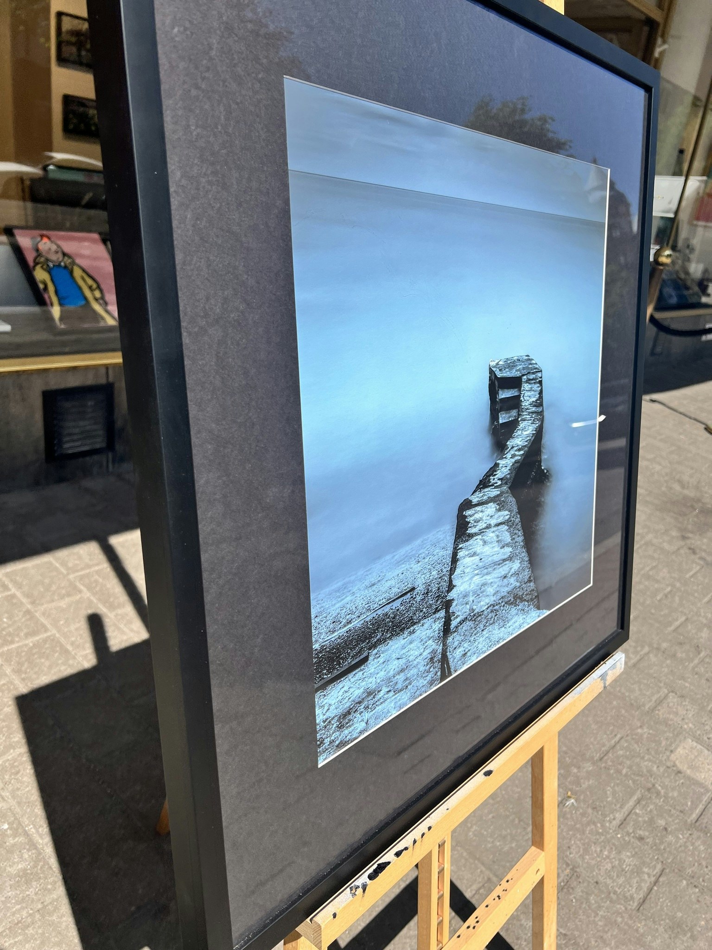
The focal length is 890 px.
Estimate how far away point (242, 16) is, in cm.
58.5
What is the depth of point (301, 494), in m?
0.66
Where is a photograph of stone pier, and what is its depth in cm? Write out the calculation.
Pixel: (437, 392)
Edges: (427, 691), (441, 122)
Size in the image = sqrt((441 - 427)^2 + (691 - 122)^2) = 569 px
Physical size: about 46.0 cm
Depth = focal length * physical size / size in the image = 890 * 46.0 / 569 = 72.0 cm
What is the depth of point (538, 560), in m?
0.85
